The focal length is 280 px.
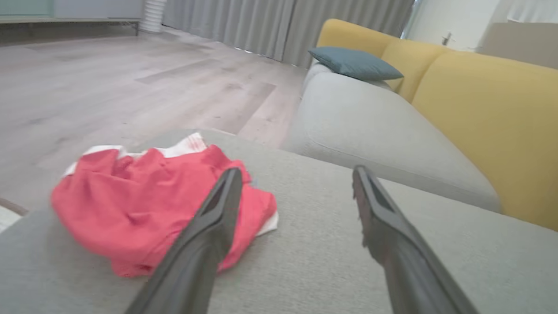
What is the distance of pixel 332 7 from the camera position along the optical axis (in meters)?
3.394

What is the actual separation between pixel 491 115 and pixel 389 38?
2.063m

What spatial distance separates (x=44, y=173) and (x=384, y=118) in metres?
1.047

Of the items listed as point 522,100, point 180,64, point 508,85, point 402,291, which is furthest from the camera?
point 180,64

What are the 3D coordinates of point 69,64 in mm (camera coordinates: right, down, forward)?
(-1211, -537, 1650)

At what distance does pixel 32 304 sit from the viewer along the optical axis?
205mm

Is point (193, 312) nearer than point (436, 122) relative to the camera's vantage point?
Yes

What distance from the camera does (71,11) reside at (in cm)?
196.1

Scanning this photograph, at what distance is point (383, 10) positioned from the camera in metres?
3.316

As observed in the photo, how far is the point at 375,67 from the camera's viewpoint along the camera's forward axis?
1703 millimetres

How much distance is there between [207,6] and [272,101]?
7.748 ft

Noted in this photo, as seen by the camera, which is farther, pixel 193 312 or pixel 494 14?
pixel 494 14

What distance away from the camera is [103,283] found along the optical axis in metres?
0.226

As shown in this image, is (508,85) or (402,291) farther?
(508,85)

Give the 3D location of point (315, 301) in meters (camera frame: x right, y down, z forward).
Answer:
(0.032, 0.126, 0.246)

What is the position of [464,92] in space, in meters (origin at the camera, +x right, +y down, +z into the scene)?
(0.745, -0.259, 1.077)

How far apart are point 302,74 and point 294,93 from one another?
987mm

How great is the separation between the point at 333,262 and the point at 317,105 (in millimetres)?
705

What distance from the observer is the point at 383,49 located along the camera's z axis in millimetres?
2642

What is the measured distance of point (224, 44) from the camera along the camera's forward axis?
3.745m

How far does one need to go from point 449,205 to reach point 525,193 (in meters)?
0.383

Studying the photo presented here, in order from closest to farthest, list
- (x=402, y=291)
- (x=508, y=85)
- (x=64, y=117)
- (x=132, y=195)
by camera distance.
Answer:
(x=402, y=291) → (x=132, y=195) → (x=508, y=85) → (x=64, y=117)

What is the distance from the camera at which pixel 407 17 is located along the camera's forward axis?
3.297 meters
